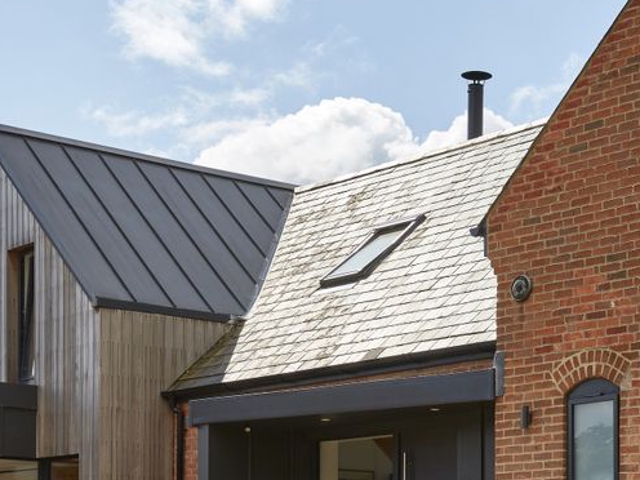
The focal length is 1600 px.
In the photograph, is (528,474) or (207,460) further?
(207,460)

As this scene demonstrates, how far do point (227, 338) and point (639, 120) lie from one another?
7703mm

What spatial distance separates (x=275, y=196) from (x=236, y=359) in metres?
5.28

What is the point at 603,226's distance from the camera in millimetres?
13328

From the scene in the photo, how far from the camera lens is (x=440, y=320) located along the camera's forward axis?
15637 millimetres

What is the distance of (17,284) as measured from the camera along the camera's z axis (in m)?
20.7

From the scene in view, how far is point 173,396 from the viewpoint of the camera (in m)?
19.0

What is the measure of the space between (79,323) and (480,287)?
5.52m

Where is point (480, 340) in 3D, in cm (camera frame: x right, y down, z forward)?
(148, 92, 1465)

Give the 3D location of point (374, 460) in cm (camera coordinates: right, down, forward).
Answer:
(61, 244, 1766)

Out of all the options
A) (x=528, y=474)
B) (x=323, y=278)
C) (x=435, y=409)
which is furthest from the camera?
(x=323, y=278)

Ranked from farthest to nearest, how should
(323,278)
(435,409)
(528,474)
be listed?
1. (323,278)
2. (435,409)
3. (528,474)

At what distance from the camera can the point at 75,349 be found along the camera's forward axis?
62.6 ft

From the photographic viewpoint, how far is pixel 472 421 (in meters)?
15.8

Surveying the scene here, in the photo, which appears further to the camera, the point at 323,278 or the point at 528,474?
the point at 323,278

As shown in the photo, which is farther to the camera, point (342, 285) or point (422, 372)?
point (342, 285)

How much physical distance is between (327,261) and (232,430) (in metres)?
2.84

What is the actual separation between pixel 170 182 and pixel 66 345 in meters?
4.00

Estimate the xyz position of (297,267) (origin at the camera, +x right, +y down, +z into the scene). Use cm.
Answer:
(-29, 36, 2054)

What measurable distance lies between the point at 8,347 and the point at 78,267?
183cm

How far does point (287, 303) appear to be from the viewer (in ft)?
63.6

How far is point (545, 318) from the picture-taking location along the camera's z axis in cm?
1373

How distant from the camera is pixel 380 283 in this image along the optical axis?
17.7 meters
